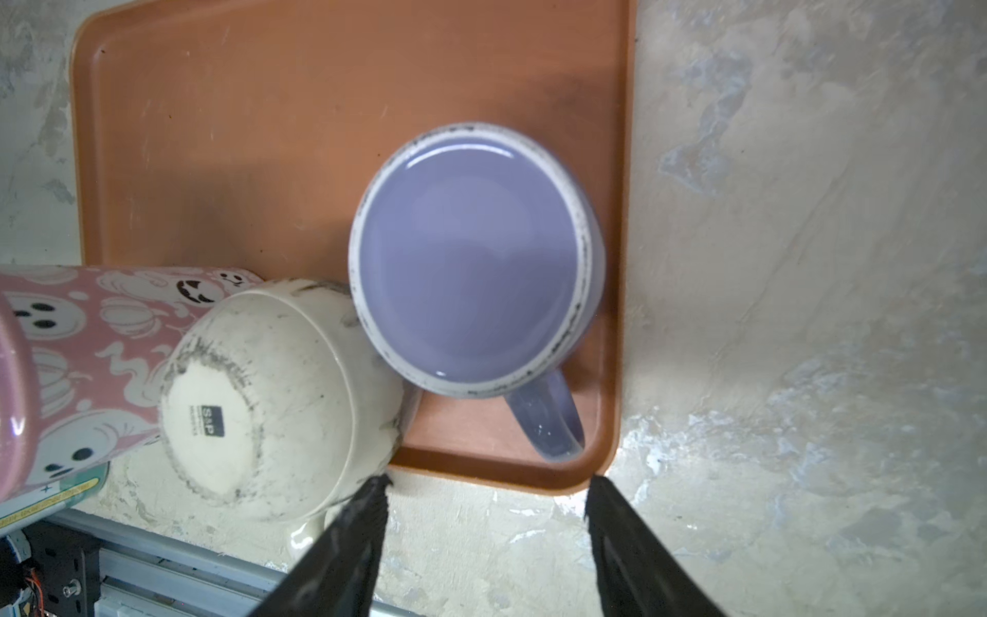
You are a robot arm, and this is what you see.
Input: Hand placement for shoving the pink mug near [94, 326] away from the gripper: left or right side of it, from the camera's view?
Output: right
Input: If the tray near [244, 108] slid sideways at a constant speed, which way, right or left, would get it out of the photo later?
Output: right
